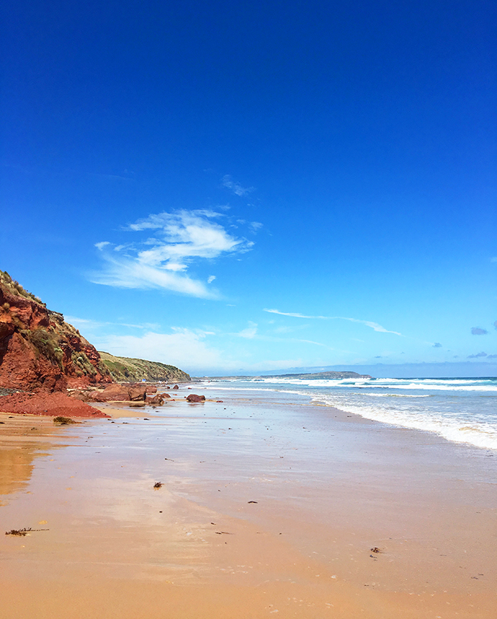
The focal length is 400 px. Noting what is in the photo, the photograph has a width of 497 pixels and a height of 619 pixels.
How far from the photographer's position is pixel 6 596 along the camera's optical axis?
281cm

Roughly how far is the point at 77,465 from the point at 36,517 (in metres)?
2.77

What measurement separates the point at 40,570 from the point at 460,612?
3196mm

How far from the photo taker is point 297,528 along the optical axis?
4.44 meters

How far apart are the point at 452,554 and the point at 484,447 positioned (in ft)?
25.0

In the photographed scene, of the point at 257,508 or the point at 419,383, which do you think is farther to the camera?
the point at 419,383

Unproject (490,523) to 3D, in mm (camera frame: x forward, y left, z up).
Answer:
(4816, -2892, -2556)

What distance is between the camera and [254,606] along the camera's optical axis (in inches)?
112

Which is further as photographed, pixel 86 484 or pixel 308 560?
pixel 86 484

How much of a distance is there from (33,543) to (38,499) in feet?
4.73

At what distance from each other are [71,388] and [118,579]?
25126mm

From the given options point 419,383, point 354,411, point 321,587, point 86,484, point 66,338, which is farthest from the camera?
point 419,383

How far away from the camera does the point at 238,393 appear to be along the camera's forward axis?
4281cm

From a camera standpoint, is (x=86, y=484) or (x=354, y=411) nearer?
(x=86, y=484)

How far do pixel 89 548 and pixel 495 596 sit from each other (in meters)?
3.40

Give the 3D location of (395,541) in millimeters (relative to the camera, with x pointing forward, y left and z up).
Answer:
(4180, -1526, -2400)

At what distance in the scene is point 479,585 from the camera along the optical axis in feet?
10.9

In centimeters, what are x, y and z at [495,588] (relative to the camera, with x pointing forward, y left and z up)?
(327, -200, -226)

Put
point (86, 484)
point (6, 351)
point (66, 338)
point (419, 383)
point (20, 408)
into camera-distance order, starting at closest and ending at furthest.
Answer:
point (86, 484), point (20, 408), point (6, 351), point (66, 338), point (419, 383)

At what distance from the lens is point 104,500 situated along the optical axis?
5078 mm

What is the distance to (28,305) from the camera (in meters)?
20.7

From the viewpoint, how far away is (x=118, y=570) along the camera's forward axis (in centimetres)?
327

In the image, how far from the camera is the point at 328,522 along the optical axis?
15.4 feet
